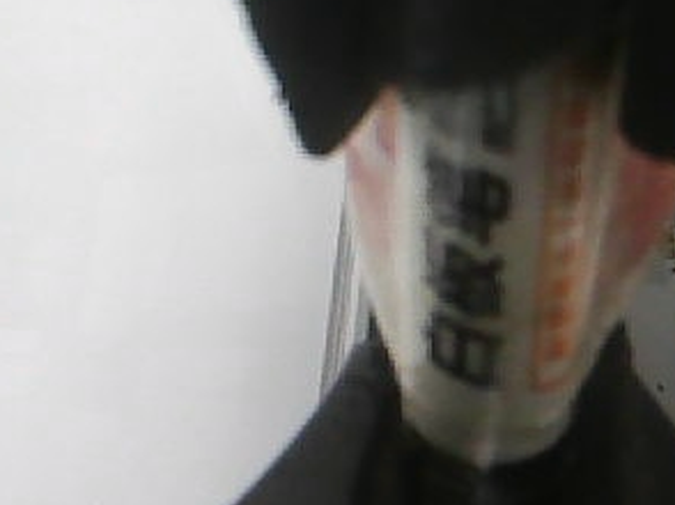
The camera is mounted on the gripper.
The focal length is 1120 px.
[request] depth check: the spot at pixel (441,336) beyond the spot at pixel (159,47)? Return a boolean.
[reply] False
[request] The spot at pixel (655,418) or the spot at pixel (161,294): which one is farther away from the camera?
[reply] spot at pixel (161,294)
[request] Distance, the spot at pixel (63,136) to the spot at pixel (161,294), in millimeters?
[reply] 59
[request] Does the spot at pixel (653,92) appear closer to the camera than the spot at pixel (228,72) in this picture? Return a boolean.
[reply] True
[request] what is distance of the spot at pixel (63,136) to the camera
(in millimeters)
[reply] 350
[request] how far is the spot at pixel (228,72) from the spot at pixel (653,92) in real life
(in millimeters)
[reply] 333
